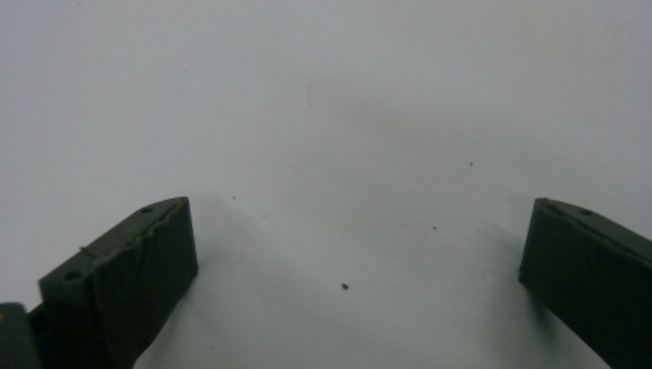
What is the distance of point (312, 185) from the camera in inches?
4.39

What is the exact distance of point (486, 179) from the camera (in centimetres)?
11.3

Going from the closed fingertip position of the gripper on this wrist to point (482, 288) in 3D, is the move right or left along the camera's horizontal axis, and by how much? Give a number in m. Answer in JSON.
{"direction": "right", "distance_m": 0.038}

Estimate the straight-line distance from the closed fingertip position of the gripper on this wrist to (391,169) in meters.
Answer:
0.02

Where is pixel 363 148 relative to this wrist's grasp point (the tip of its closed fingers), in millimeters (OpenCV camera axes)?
(5, -21, 6)

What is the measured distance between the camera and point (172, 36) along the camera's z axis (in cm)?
14.3

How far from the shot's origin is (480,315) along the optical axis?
0.10 meters

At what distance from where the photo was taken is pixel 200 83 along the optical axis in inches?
5.17

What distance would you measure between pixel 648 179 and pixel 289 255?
0.12 meters

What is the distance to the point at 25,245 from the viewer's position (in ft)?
0.34

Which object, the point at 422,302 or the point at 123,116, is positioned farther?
the point at 123,116

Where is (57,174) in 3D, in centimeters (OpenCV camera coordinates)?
(-9.2, -0.4, 11.4)

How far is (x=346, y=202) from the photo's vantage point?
10.9cm

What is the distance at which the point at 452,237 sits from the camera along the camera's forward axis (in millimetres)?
105

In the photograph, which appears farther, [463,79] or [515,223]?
[463,79]

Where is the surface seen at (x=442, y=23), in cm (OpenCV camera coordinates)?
(5.1, -7.0, 14.4)

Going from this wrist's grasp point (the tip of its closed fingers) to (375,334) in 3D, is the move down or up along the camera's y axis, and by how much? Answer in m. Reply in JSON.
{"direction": "down", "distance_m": 0.033}

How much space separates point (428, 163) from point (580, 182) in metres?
0.05

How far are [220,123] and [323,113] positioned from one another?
38mm

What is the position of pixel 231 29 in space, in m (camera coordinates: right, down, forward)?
(-0.040, -0.068, 0.144)

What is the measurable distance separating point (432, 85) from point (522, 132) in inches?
1.46

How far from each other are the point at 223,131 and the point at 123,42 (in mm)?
68

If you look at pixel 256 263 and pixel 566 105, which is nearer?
pixel 256 263

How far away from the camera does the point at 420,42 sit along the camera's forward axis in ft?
0.46

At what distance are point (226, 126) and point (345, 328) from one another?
0.08 metres
